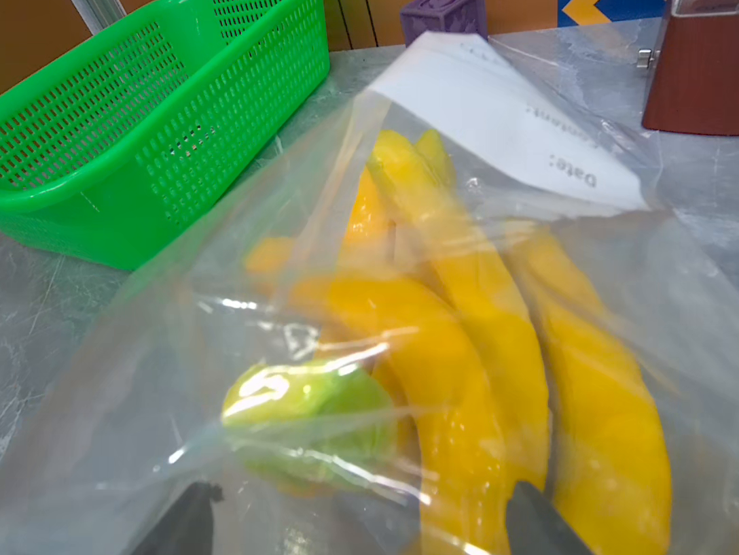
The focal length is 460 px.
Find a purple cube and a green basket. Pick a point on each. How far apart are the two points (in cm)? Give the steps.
Purple cube: at (449, 9), depth ≈ 40.5 cm
Green basket: at (96, 160), depth ≈ 27.1 cm
Difference in the image plane ≈ 27.8 cm
Depth difference = 40.5 − 27.1 = 13.4 cm
Total distance = √(difference in the image plane² + depth difference²) = √(27.8² + 13.4²) = 30.9 cm
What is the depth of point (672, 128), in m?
0.292
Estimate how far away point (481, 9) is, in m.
0.423
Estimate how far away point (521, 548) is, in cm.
8.7
